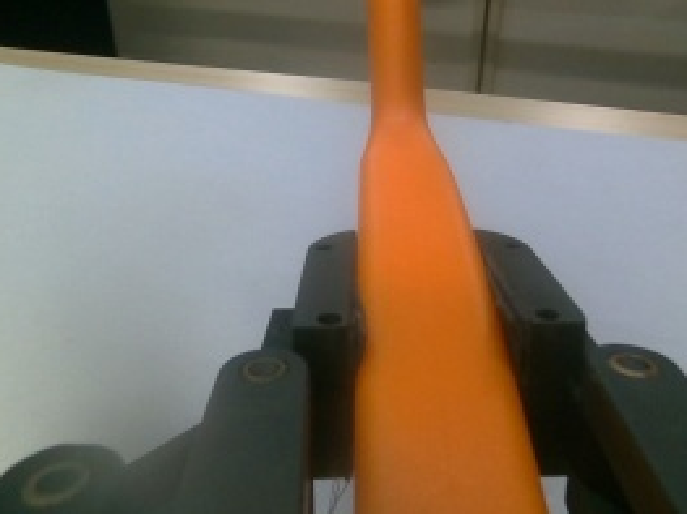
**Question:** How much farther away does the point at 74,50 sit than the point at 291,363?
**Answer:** 1.14m

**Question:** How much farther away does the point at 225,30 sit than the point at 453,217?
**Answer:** 1.40m

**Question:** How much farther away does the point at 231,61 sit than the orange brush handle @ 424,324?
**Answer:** 1.47m

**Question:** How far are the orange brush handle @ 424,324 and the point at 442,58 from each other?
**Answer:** 1.46m

